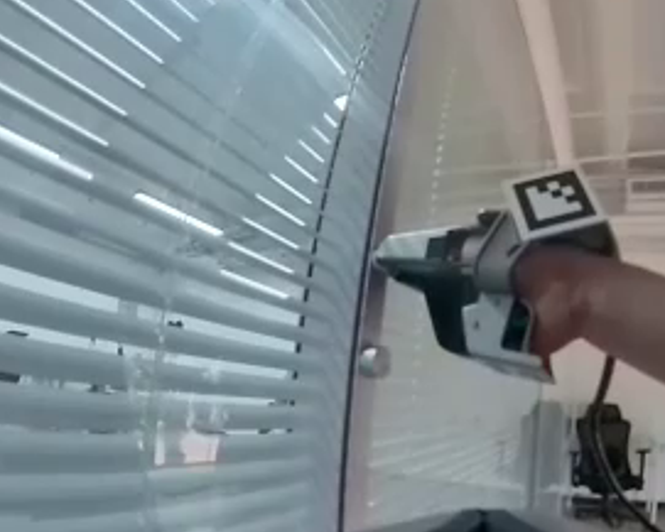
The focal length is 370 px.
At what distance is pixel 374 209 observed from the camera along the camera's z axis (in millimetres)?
391

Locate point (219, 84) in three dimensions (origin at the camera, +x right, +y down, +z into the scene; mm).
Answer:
(-87, -133, 278)

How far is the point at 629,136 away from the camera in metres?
2.63

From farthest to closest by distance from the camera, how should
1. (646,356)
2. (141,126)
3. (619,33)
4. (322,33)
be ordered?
(619,33)
(322,33)
(141,126)
(646,356)

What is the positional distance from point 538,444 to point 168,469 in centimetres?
137.2

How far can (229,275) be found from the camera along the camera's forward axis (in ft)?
0.90

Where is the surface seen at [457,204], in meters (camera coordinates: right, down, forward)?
(0.202, -0.107, 0.595)

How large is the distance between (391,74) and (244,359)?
38.1cm

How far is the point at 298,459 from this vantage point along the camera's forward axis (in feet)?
0.94

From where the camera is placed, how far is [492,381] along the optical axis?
69.6 cm

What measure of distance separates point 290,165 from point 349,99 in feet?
0.40

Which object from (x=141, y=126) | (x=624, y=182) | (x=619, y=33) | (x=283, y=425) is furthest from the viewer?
(x=624, y=182)

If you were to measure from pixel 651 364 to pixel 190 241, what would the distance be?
1.052ft

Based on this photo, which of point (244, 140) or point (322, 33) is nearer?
point (244, 140)

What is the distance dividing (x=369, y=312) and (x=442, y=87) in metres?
0.43

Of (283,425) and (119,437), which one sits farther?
(283,425)

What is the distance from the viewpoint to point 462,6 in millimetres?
675

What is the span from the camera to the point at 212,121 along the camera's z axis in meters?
0.27

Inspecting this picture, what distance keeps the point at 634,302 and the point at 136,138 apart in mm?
331

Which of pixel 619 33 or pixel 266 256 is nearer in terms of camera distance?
pixel 266 256

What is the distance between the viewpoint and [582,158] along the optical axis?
303.1 centimetres

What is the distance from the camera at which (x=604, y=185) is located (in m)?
3.01

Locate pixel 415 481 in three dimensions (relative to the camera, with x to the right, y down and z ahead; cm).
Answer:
(9.0, 26.7, 40.3)
